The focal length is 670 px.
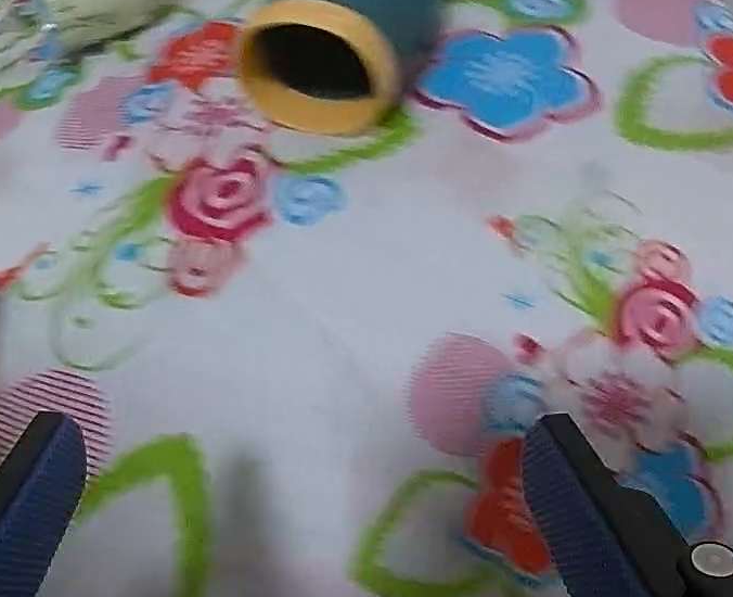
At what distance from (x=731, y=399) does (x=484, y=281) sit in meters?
0.087

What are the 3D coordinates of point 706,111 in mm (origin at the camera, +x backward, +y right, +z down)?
(-242, 142, -73)

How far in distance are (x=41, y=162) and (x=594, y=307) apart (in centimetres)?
26.7

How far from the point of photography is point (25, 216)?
0.280 m

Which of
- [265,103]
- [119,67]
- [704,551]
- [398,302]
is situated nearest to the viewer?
[704,551]

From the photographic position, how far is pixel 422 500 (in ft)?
0.564

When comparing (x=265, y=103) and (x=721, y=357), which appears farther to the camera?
(x=265, y=103)

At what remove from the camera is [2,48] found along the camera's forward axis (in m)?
0.415

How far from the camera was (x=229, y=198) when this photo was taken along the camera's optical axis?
0.259 meters

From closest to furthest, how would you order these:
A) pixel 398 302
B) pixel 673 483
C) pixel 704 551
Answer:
pixel 704 551 < pixel 673 483 < pixel 398 302

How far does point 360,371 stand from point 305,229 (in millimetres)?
65

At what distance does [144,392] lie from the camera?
20.9cm

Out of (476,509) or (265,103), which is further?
(265,103)

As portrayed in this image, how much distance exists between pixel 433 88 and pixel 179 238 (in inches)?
4.95

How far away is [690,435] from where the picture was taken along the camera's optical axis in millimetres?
167

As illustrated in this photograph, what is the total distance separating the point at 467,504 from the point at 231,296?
10.8 centimetres

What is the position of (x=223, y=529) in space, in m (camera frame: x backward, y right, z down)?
(-0.176, -0.039, 0.065)

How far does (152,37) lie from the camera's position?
1.193 ft

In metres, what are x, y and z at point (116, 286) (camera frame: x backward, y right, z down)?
(-0.240, -0.094, -0.004)

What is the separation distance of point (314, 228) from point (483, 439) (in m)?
0.101

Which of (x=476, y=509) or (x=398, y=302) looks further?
(x=398, y=302)

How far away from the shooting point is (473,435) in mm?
181

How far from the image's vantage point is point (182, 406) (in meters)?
0.204
